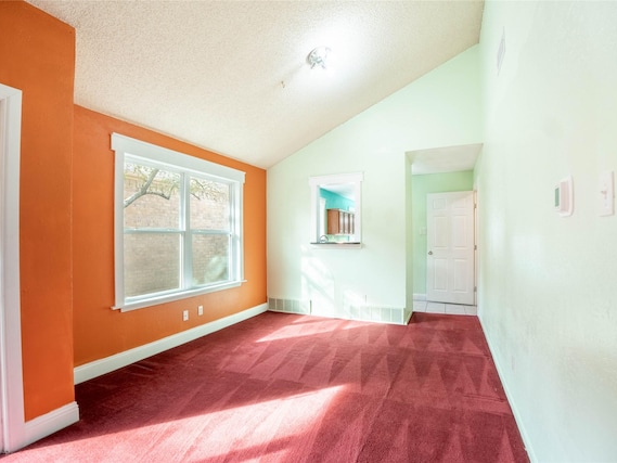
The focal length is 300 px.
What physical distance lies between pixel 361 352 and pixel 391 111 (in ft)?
10.1

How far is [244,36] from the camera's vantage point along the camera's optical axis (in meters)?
2.37

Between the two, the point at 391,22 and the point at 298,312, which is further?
the point at 298,312

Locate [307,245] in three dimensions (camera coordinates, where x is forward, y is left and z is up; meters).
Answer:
(4.54, 0.02, -0.21)

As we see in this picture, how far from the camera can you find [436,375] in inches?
100

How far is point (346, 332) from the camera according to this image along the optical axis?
3715mm

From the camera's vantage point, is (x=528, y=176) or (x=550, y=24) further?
(x=528, y=176)

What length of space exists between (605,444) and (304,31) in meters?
2.96

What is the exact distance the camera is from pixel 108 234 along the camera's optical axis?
2657 mm

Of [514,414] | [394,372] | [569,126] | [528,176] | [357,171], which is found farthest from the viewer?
[357,171]

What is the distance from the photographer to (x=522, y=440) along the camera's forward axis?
1.71m

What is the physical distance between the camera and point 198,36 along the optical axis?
7.34 feet

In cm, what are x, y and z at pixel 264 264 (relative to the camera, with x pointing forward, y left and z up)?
(475, 71, -51)

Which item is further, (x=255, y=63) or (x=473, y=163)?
(x=473, y=163)

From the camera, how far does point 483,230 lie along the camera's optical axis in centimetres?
374

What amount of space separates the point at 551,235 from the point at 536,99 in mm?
700

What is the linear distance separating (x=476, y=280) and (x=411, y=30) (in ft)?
12.4

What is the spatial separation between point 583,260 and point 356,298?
337 cm

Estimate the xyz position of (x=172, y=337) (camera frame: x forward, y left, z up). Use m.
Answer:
(3.19, 1.44, -1.13)

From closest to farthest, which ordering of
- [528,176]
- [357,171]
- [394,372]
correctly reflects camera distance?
[528,176], [394,372], [357,171]

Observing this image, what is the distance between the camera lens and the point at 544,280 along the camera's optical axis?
53.7 inches

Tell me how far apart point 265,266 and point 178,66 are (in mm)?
3041

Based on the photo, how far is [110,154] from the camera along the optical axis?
265cm
